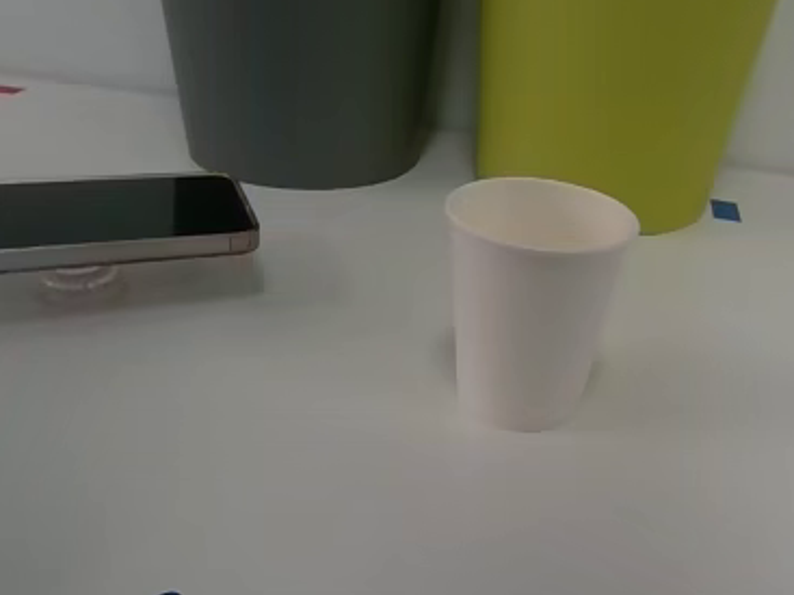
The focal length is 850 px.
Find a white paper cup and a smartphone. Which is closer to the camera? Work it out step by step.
White paper cup: pixel (533, 286), depth ~ 29.2 cm
Smartphone: pixel (50, 223), depth ~ 36.5 cm
Comparison: 29.2 < 36.5
Answer: white paper cup
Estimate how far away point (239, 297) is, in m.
0.408
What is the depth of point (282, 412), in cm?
33.2
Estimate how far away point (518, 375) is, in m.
0.319
